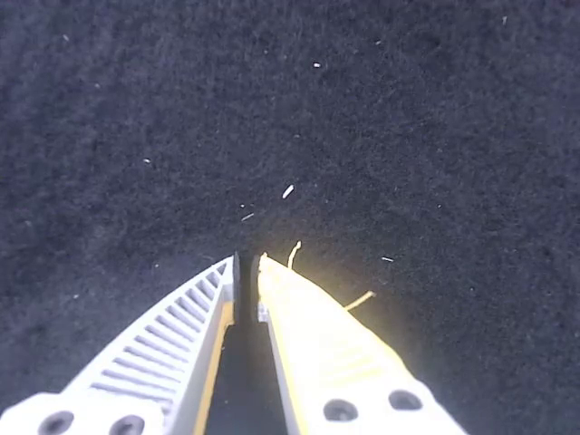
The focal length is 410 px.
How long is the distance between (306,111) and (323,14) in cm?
3.3

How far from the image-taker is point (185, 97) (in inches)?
5.10

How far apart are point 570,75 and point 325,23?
92 millimetres

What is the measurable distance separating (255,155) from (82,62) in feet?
0.192

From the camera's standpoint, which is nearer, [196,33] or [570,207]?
[196,33]

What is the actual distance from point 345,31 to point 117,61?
72mm

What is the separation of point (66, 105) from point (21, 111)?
0.013 meters

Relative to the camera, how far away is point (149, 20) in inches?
5.05

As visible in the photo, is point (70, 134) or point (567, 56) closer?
point (70, 134)

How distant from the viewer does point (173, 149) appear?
0.130 meters

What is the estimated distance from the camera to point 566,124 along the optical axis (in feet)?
0.489

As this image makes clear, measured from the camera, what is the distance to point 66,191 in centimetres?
12.8

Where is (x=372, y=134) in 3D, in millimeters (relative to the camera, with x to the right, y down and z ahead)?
(31, -26, 138)

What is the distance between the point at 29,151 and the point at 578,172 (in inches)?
7.36

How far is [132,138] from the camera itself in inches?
5.06

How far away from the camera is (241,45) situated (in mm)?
133

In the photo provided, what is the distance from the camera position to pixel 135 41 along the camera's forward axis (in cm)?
12.6

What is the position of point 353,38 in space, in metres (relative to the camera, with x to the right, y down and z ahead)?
(0.024, -0.056, 0.135)

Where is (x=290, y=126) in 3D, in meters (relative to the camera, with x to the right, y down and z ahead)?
(0.004, -0.028, 0.135)

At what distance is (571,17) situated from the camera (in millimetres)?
146
